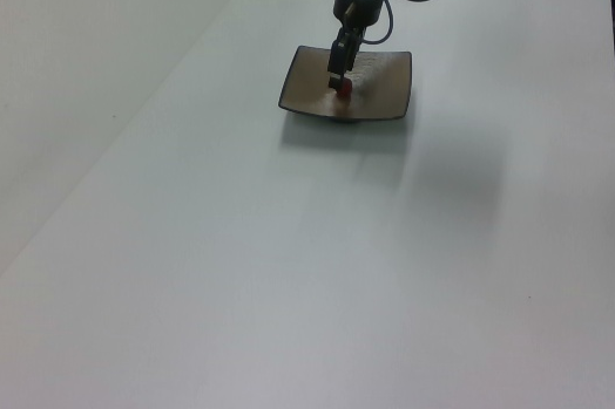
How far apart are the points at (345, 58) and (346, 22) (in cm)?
5.5
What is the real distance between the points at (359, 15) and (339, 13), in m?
0.034
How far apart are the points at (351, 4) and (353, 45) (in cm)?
7.7
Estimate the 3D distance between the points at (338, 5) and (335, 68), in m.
0.101
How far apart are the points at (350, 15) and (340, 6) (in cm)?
2.1
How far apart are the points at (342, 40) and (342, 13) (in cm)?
4.2
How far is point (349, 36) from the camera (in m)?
1.137
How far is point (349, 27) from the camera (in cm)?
113.0
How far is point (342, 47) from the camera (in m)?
1.121
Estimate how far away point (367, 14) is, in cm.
111.4
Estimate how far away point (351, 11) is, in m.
1.114
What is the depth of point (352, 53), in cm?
116.1
